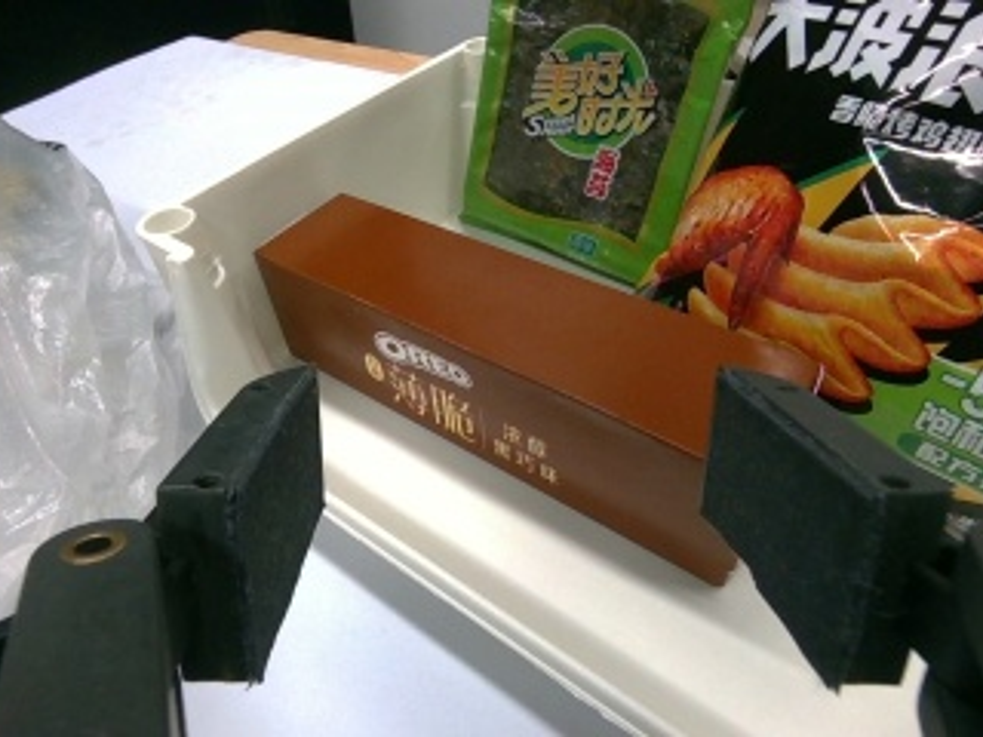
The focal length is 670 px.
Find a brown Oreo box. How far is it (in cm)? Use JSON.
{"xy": [536, 363], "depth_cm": 18.9}
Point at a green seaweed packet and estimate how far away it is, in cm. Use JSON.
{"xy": [603, 69], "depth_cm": 26.0}
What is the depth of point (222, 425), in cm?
8.3
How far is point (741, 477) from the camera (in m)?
0.093
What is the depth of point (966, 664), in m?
0.063
